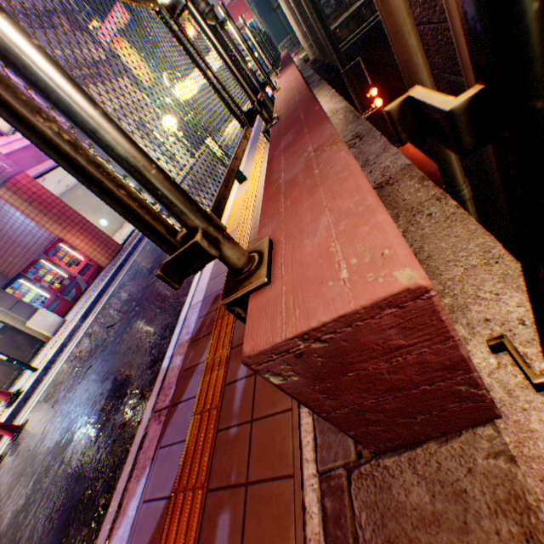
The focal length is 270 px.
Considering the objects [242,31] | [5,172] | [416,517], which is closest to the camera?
[416,517]

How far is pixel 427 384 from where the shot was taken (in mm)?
786

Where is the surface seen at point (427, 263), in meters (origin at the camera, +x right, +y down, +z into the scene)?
(0.85, -0.04, 1.47)

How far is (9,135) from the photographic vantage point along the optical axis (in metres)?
10.5

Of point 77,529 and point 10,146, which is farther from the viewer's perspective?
point 10,146

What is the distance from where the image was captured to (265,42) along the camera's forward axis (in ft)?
30.6

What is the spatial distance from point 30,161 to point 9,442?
10937mm

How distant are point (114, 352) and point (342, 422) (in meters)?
5.31

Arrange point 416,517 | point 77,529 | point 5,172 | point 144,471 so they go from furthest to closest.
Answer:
point 5,172, point 77,529, point 144,471, point 416,517

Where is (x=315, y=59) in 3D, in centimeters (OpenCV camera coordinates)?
(230, -1115, 1430)

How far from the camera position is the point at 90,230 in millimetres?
12023

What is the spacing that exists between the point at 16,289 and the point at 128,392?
359 inches

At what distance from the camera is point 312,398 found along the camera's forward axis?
0.86m

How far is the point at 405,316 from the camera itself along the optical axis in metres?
0.60

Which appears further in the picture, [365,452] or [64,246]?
[64,246]

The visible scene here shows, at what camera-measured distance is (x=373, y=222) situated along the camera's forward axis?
733mm

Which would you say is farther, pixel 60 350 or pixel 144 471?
pixel 60 350

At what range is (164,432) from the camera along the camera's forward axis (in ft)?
7.70

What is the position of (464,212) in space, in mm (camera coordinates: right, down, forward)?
(1098, -337, 1551)

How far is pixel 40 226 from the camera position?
1115 cm

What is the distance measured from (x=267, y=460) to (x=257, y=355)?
4.09 ft

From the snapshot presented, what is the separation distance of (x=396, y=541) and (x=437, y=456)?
328 mm

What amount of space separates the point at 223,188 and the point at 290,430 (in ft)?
4.83
